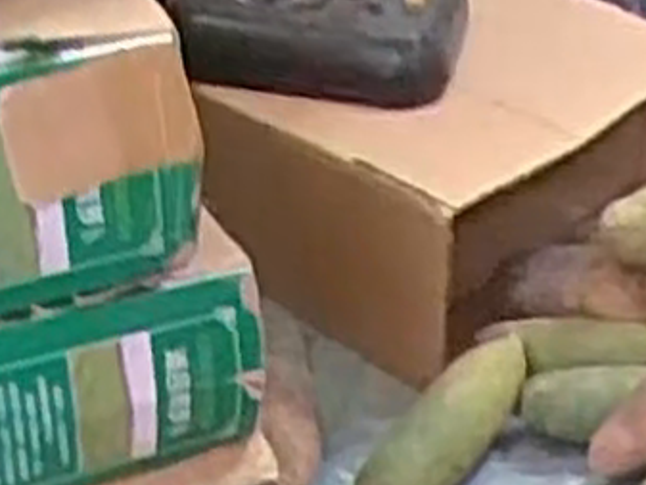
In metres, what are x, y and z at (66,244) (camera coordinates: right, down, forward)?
(-0.132, 0.001, 0.758)

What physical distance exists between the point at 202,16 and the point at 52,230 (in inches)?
19.37

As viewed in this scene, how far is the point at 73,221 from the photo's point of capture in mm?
753

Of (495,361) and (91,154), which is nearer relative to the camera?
(91,154)

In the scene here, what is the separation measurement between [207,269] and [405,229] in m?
0.336

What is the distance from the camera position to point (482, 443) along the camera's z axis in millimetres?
1064

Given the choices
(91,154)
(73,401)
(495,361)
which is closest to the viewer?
(91,154)

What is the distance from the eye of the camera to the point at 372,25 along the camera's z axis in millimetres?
1211

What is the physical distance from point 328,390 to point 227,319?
1.063ft

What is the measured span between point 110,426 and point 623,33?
659 millimetres

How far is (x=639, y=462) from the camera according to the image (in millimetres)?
1024

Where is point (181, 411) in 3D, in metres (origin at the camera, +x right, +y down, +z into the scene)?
(-0.082, 0.097, 0.851)

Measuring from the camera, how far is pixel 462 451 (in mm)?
1039

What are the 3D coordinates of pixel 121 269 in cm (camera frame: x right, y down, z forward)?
(-10.6, 1.4, 78.2)

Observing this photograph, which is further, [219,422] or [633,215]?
[633,215]

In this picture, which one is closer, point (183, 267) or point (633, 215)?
point (183, 267)

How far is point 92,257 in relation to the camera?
2.528 ft

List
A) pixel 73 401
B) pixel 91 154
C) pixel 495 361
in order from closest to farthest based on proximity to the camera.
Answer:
pixel 91 154 < pixel 73 401 < pixel 495 361

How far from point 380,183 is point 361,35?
15.6 centimetres

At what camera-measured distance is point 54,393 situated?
81.2 centimetres

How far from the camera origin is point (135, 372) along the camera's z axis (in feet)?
2.712

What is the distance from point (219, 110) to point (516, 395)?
0.337m

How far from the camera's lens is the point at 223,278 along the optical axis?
0.818 metres
